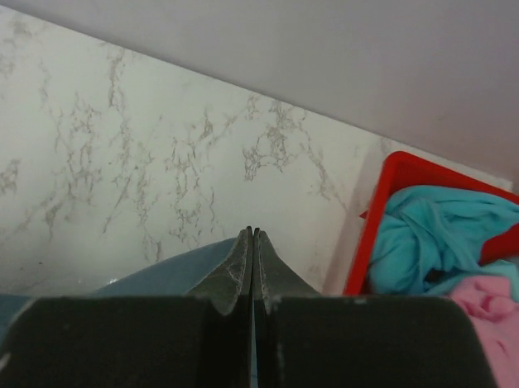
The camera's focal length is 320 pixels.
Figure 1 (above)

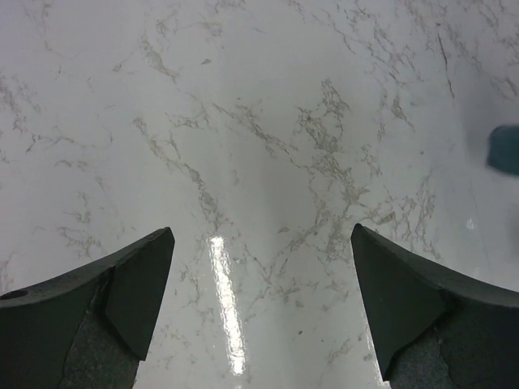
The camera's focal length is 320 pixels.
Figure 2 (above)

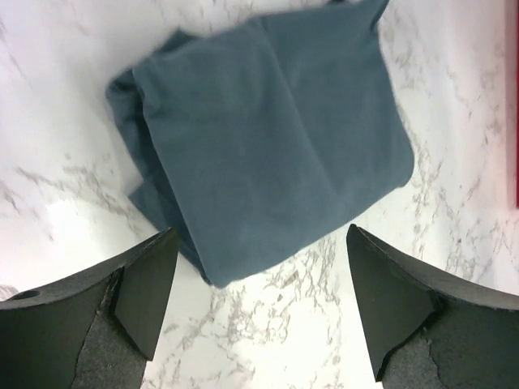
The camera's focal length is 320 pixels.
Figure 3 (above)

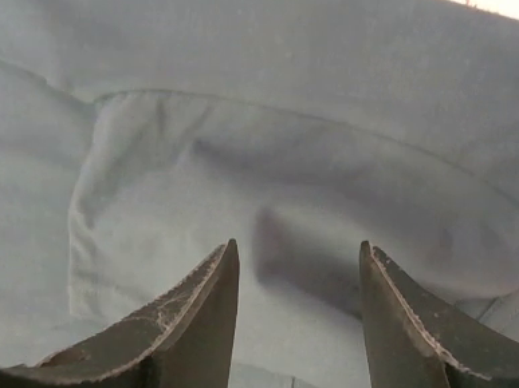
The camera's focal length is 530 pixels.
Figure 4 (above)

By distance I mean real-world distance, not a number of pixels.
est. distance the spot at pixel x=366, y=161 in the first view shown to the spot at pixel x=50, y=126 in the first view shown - 45.2 centimetres
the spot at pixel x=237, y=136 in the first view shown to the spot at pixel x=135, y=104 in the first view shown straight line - 15.7 centimetres
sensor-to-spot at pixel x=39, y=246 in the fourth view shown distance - 28.1 centimetres
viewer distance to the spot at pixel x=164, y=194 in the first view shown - 43.4 centimetres
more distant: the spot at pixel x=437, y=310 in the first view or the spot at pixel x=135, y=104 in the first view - the spot at pixel x=135, y=104 in the first view
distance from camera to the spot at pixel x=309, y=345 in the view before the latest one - 36.2 centimetres
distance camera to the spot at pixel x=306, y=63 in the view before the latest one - 26.8 centimetres
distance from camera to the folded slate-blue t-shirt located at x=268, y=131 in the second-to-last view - 24.9 centimetres
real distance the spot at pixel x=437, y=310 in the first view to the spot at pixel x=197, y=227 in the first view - 40.4 centimetres
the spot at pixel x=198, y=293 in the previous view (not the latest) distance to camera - 29.2 centimetres
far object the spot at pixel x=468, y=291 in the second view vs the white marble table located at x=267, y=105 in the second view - the white marble table located at x=267, y=105 in the second view
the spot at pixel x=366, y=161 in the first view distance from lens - 46.9 centimetres
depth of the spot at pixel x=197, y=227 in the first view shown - 42.4 centimetres
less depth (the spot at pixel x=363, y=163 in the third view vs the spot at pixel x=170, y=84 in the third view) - the spot at pixel x=170, y=84 in the third view
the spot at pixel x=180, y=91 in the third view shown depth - 21.6 centimetres
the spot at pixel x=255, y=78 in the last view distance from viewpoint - 24.4 centimetres
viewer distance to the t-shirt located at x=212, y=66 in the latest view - 24.9 centimetres
